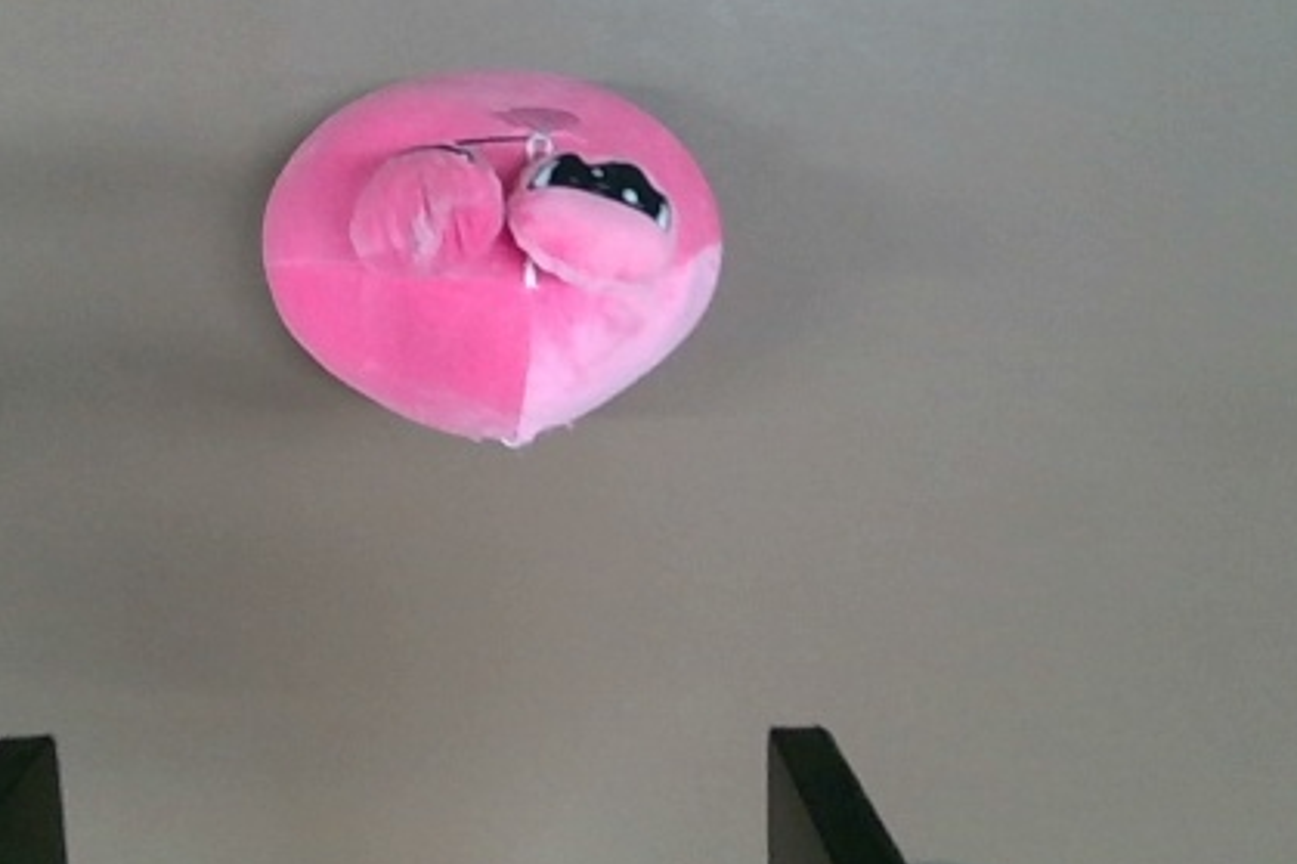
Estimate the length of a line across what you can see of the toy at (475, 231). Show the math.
True span: about 16.0 cm
Edge pixels: (335, 114), (645, 372)
Span in the image = sqrt((645 - 335)^2 + (372 - 114)^2) = 403 px
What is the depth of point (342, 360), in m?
0.47
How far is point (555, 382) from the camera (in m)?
0.44
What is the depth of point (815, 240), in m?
0.56
